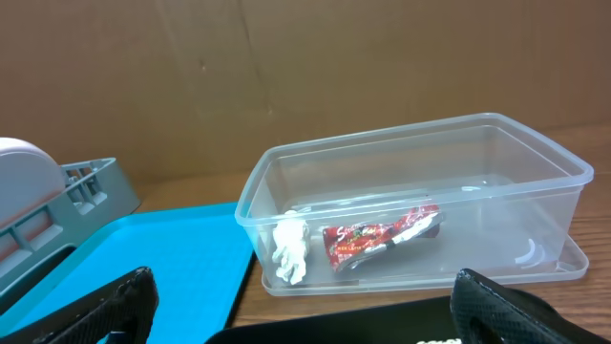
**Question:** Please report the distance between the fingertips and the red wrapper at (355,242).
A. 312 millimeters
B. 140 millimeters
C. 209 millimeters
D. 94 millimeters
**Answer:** C

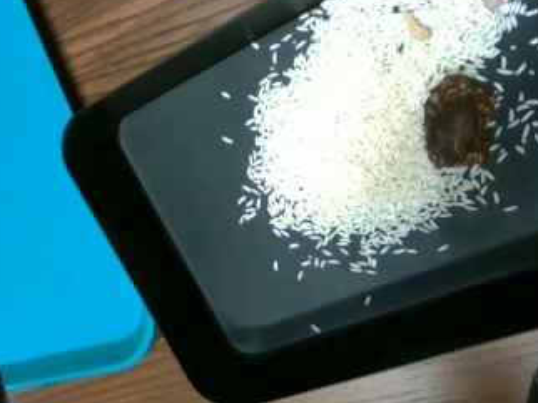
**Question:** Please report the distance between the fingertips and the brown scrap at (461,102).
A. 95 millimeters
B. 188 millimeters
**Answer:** B

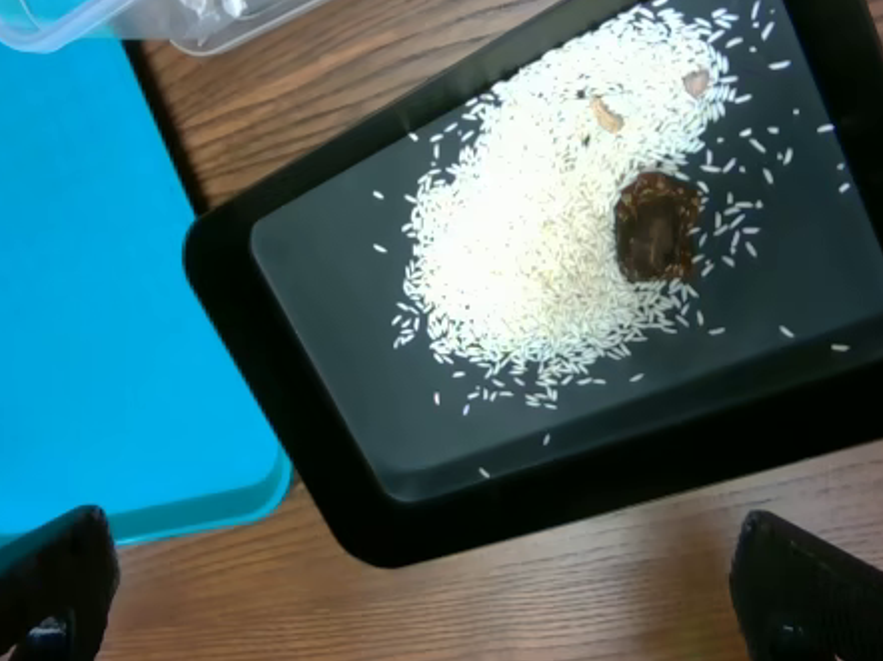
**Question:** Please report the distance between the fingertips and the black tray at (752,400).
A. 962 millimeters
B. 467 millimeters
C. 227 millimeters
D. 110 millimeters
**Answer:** C

